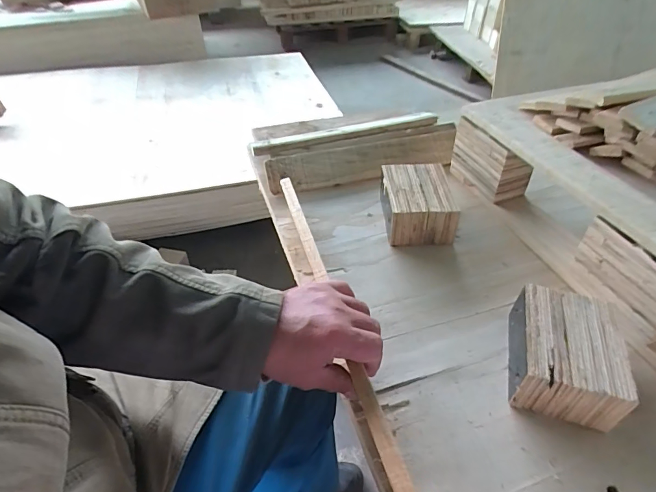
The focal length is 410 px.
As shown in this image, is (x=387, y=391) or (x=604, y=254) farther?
(x=604, y=254)

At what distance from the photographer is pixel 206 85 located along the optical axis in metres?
2.338

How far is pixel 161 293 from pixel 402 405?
259 millimetres

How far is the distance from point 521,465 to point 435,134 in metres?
0.629

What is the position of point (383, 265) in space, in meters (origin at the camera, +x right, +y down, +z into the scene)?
(0.077, 0.027, 0.572)

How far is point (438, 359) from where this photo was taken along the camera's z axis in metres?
0.458

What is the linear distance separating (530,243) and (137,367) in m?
0.531

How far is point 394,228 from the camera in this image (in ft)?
1.929

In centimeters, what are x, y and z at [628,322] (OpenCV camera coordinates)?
(34.2, 8.7, 46.3)

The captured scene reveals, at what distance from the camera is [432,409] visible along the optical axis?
411 mm

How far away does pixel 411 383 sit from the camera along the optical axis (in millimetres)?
433

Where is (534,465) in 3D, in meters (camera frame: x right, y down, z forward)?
(0.188, 0.201, 0.371)

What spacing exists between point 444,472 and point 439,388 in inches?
3.31

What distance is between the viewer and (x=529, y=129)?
61.7 cm

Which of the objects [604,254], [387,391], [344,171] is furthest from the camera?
[344,171]

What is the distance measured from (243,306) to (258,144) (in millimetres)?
467

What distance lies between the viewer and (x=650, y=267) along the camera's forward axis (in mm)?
432

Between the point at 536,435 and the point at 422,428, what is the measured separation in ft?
0.357

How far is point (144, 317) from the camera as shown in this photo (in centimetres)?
34.6

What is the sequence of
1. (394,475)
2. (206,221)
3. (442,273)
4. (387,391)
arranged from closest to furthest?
(394,475) → (387,391) → (442,273) → (206,221)

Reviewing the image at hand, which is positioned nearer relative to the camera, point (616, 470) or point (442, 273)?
point (616, 470)

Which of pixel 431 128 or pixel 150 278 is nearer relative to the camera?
pixel 150 278

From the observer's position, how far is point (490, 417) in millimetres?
406
